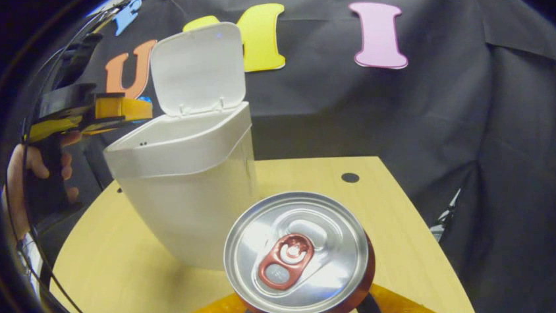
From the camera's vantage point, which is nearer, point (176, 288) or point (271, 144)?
point (176, 288)

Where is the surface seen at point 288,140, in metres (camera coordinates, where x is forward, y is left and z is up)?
(0.712, -0.036, 0.061)

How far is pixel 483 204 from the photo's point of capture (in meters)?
0.481

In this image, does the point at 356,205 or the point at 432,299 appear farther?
the point at 356,205

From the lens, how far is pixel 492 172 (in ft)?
1.414

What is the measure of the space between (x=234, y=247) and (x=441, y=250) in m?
0.434

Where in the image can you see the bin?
[186, 206]

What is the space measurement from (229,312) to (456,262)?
44.38 inches

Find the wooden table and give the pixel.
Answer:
(107, 273)

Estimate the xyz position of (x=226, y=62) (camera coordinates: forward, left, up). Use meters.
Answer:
(0.333, 0.097, 0.194)

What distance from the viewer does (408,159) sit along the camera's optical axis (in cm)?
64.8

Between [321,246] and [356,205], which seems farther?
[356,205]

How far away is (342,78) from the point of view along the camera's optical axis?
1.879 ft

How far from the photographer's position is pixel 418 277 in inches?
9.91

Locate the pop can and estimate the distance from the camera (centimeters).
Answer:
[296,259], 8.2 centimeters

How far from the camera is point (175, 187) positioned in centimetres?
24.8

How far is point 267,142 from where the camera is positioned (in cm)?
72.1

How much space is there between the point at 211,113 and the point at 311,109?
352 millimetres

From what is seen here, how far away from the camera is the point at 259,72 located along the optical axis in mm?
612

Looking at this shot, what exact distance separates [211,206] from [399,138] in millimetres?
647
